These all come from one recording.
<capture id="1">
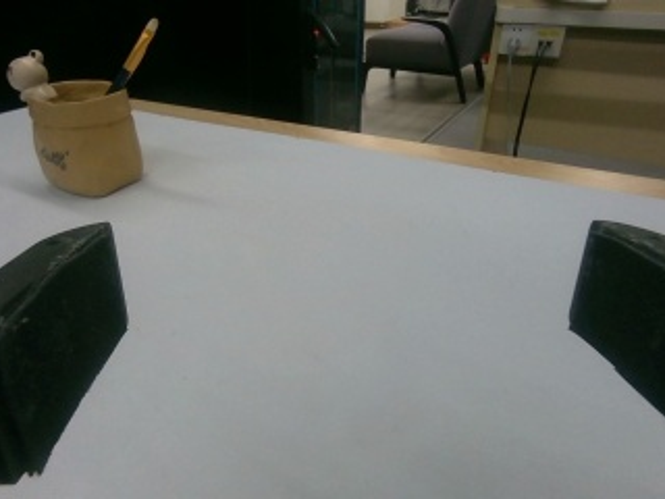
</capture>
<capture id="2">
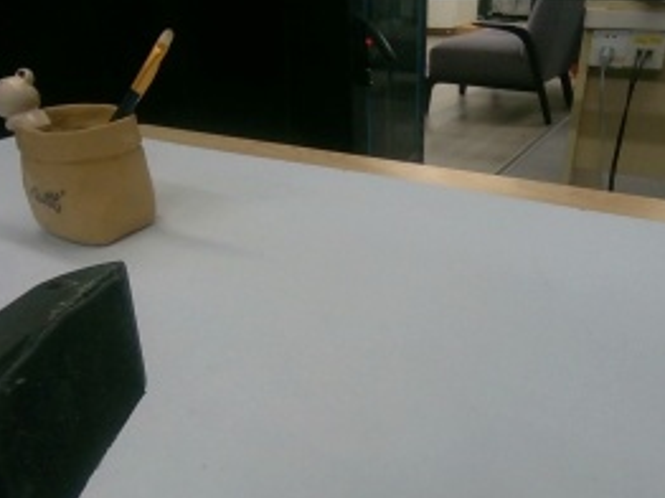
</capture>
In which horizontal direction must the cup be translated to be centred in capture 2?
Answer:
Right.
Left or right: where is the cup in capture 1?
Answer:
Left.
